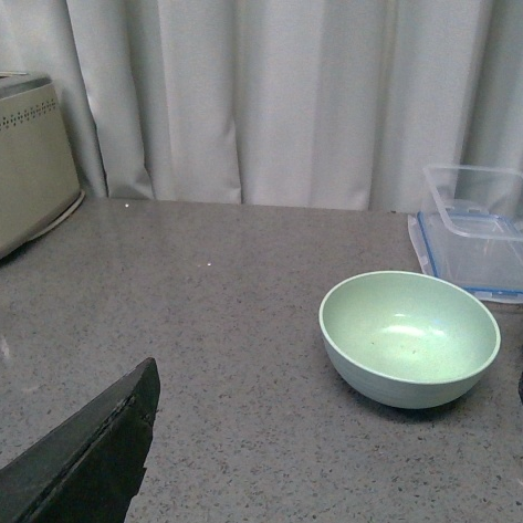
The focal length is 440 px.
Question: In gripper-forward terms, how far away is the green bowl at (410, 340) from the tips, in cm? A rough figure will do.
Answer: 23cm

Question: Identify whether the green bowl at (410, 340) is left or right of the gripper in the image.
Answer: right

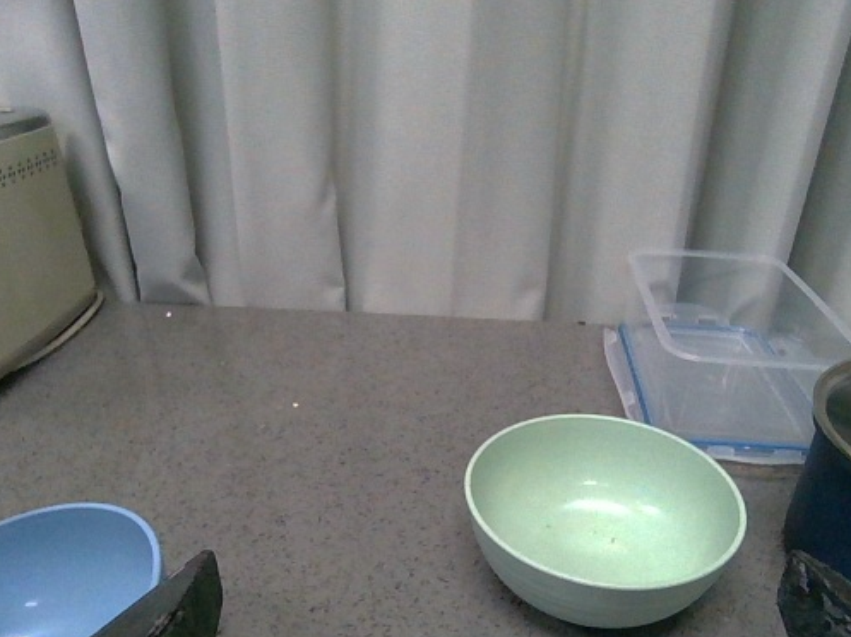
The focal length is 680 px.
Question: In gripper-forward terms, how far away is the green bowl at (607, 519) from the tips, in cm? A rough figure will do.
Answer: 23cm

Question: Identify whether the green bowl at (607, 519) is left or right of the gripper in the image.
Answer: right

